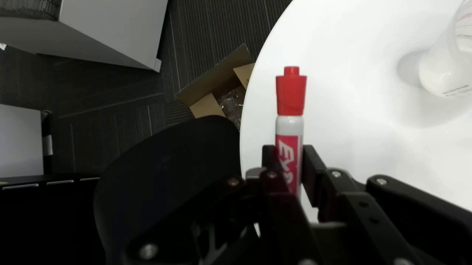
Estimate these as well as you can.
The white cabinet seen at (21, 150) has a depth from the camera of 117.2 centimetres.
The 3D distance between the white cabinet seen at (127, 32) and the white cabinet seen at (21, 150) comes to 71.5 centimetres.
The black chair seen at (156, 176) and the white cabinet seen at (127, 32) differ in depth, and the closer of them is the black chair.
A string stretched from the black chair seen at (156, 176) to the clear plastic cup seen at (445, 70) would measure 60.2 centimetres.
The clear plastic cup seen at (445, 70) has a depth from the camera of 27.3 centimetres.
